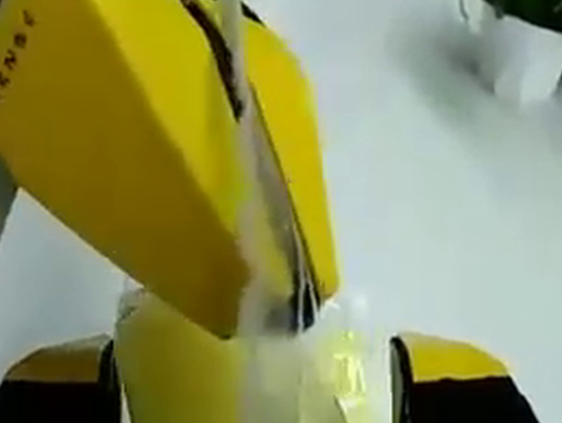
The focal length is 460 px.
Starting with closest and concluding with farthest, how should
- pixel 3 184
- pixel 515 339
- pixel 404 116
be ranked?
pixel 515 339 < pixel 404 116 < pixel 3 184

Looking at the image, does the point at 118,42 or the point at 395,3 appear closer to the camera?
the point at 118,42

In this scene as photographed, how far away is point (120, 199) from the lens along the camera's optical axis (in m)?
0.048

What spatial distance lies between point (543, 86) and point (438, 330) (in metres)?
0.433

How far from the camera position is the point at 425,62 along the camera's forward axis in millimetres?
676

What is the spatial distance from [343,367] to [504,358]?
5.87 inches

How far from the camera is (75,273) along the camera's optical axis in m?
0.379

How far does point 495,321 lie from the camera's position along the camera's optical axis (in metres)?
0.359

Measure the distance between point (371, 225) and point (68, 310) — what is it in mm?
285

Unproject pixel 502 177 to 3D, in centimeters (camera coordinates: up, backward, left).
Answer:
(3.2, -48.9, -25.6)

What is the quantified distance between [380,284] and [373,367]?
80 millimetres

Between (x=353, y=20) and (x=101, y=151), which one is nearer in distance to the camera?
(x=101, y=151)

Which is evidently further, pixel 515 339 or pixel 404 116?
pixel 404 116

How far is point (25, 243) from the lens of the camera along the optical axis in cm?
39.6

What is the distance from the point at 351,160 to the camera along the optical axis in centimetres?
50.4

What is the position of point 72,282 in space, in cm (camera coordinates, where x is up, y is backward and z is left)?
(-6.7, -37.2, 18.0)

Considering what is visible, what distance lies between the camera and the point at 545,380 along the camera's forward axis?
12.45 inches

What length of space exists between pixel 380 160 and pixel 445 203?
9.1 centimetres

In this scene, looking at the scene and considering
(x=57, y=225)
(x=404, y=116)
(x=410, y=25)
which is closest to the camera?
(x=57, y=225)

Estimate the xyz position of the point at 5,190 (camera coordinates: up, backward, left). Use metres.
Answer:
(0.045, -1.481, 1.011)

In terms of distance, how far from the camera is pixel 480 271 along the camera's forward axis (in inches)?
15.66

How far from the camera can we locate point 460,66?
67.5cm

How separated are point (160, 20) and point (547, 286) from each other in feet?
1.438
